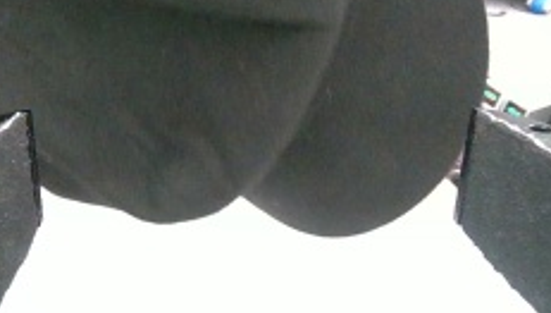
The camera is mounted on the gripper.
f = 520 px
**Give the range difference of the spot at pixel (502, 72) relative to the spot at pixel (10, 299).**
177.5cm

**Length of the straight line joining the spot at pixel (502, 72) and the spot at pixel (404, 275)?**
189.7cm

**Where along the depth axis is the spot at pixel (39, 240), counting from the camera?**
45.0cm

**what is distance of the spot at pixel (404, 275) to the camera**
49.9cm

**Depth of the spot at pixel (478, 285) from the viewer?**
50.7cm

